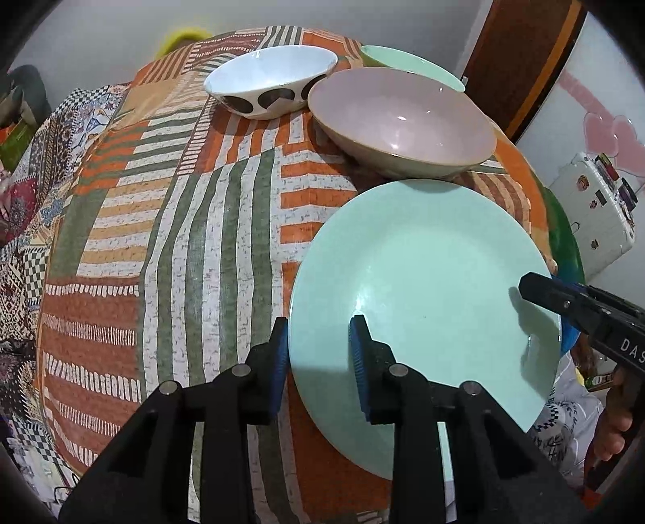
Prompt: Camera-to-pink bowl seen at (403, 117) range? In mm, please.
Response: 204 mm

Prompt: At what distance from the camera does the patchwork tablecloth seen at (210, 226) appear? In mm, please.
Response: 160 mm

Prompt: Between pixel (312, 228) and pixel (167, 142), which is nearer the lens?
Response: pixel (312, 228)

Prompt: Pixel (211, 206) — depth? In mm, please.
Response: 166 mm

